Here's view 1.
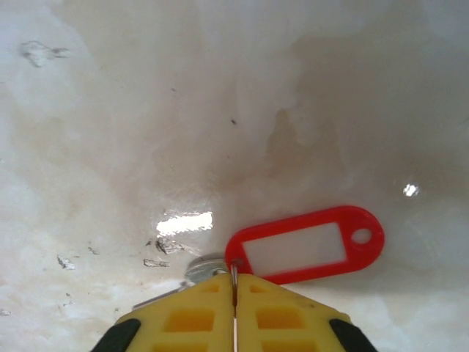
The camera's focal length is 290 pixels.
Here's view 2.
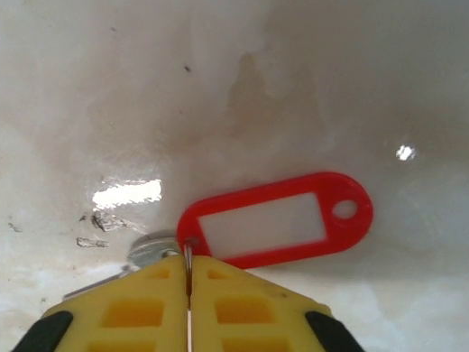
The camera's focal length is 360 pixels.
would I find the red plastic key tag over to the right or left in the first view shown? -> Right
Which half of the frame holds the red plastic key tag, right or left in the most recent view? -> Right
